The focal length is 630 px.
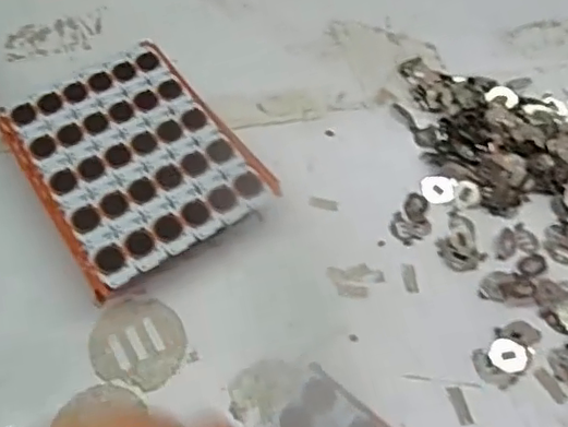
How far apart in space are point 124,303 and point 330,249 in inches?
5.23

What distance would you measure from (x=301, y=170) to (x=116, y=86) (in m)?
0.140

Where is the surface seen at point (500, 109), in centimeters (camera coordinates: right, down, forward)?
(15.7, -7.9, 48.1)

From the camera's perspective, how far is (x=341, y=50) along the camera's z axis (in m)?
0.507

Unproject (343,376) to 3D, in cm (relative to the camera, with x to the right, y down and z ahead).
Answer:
(3.1, 8.8, 37.1)

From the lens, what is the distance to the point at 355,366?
0.374m

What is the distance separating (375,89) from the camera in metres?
0.491

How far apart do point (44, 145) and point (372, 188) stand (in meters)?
0.220

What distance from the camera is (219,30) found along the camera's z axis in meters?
0.503

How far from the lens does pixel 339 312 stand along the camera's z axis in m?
0.389

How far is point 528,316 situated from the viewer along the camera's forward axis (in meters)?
0.403

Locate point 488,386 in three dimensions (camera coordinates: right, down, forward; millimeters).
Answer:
(110, 92, 380)

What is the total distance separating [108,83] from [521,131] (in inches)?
11.59

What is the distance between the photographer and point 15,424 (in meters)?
0.332

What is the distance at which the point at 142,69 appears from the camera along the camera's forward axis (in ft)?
1.353

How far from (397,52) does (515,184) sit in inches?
5.59

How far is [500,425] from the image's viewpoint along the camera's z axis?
0.370m

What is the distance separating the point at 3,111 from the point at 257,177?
0.169 metres
